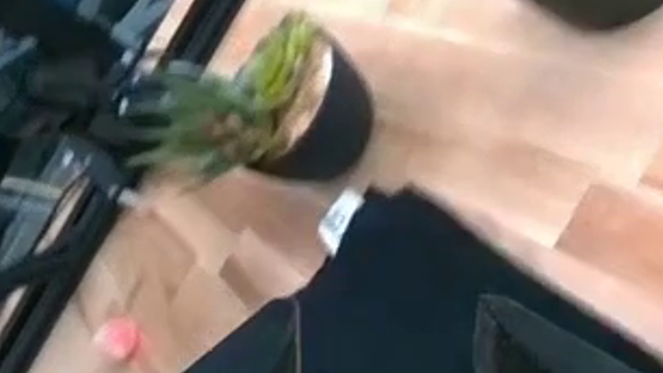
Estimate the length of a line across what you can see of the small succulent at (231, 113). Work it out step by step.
Real span ~ 6.5 cm
Opposite edges: (214, 71), (251, 162)
Span in the image = sqrt((251 - 214)**2 + (162 - 71)**2) = 98 px
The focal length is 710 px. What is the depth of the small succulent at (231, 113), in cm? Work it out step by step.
Depth = focal length * real span / span in the image = 710 * 6.5 / 98 = 47.1 cm
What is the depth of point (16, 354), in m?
0.72
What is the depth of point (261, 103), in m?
0.45
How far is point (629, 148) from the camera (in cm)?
32.8
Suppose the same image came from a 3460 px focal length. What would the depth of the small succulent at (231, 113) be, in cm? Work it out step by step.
Depth = focal length * real span / span in the image = 3460 * 6.5 / 98 = 229.5 cm
